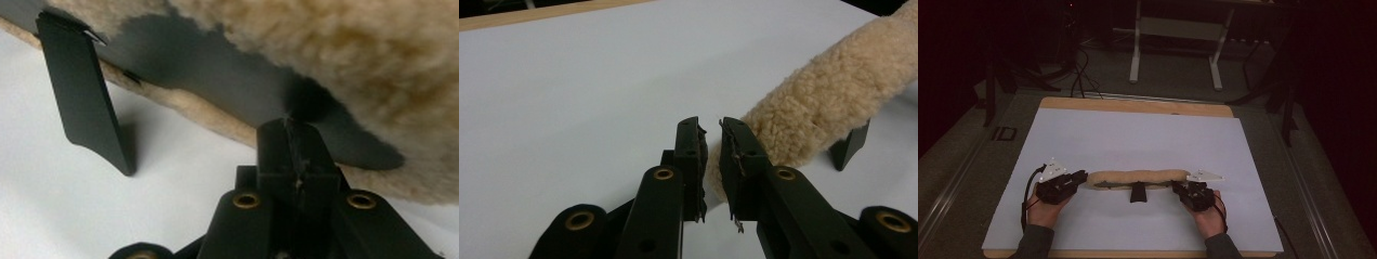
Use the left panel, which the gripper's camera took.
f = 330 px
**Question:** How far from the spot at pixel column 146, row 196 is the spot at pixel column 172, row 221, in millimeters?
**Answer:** About 20 mm.

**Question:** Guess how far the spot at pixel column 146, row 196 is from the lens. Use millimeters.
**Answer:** I'd say 164 mm.

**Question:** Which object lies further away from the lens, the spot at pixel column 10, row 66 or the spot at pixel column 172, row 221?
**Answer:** The spot at pixel column 10, row 66, I'd say.

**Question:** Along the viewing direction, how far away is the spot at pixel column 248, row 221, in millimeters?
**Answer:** 65 mm, roughly.

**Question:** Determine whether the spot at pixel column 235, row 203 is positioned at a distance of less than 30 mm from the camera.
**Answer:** no

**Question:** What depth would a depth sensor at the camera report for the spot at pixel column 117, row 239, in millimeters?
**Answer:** It's roughly 155 mm from the lens.

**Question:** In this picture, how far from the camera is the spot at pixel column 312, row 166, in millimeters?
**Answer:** 74 mm.

